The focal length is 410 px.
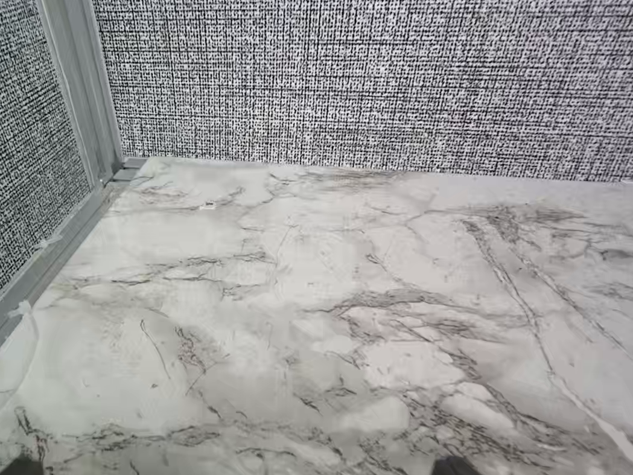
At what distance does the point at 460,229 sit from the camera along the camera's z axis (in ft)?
1.19

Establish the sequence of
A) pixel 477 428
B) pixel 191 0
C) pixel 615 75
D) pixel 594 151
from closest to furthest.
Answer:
pixel 477 428
pixel 191 0
pixel 615 75
pixel 594 151

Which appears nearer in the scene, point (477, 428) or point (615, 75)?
point (477, 428)

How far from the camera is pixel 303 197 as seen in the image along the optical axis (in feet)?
1.27

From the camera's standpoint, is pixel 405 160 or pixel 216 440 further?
pixel 405 160

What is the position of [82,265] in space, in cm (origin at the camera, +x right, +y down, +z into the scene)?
(-18.5, 2.1, 28.8)

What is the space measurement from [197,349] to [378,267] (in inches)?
5.78

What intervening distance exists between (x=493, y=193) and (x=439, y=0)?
168mm

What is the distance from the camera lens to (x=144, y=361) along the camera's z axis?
0.750 ft

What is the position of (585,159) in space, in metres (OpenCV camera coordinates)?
(0.258, -0.073, 0.476)

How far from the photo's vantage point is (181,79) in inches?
16.80

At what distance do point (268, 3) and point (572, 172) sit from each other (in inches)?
13.63

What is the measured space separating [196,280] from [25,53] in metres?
0.26

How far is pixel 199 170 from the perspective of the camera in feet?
1.35

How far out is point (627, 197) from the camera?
42.1 cm

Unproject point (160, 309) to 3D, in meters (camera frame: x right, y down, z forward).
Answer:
(-0.107, 0.047, 0.261)

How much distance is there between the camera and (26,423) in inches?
7.43

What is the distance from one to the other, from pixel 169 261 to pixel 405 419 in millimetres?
189

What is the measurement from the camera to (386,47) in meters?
0.42

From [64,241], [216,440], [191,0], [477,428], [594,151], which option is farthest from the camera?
[594,151]

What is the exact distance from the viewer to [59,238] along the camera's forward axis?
32.2cm

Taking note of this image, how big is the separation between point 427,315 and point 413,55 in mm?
252

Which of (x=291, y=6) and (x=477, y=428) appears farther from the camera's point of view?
(x=291, y=6)
